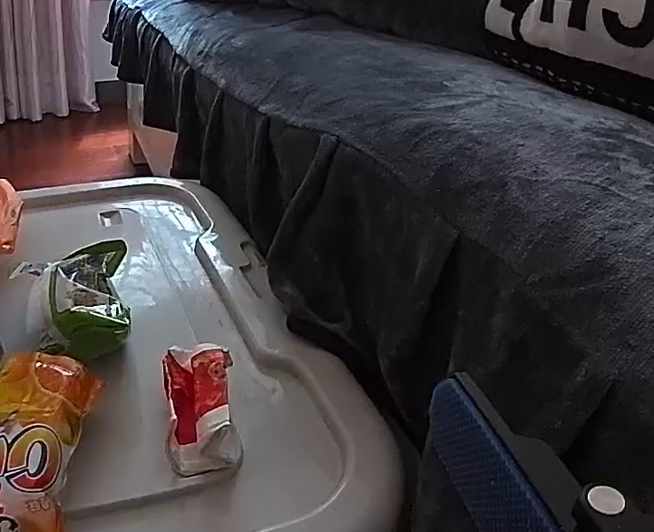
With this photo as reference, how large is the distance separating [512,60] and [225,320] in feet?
1.180

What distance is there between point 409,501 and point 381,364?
8.3 cm

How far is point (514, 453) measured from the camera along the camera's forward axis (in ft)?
0.284

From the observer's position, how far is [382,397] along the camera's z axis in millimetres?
336

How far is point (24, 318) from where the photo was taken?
0.348 metres

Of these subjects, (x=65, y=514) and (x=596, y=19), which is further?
(x=596, y=19)

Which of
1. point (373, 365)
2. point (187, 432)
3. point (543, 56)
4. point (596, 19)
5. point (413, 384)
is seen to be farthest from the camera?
point (543, 56)

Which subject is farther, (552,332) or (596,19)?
(596,19)

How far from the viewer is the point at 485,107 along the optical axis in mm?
343

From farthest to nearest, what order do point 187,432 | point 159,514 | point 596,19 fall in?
point 596,19 > point 187,432 > point 159,514

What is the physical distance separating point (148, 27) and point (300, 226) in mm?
672

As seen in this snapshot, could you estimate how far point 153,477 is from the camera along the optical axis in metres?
0.254

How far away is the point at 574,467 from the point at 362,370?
0.167m

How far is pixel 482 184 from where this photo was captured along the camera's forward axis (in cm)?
26.8

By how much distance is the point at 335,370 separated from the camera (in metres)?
0.333

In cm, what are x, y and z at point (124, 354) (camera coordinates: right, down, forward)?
(-12.5, 5.7, 33.1)

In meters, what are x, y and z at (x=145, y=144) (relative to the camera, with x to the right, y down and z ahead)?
(-0.423, -0.286, 1.247)

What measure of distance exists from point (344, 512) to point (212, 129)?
15.80 inches

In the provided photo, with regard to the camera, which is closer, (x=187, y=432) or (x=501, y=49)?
(x=187, y=432)

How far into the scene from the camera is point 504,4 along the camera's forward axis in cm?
47.6

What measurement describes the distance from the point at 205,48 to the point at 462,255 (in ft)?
1.491

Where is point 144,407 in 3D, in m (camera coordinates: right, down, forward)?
(-0.100, 0.081, 0.297)

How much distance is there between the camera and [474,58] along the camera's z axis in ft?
1.681
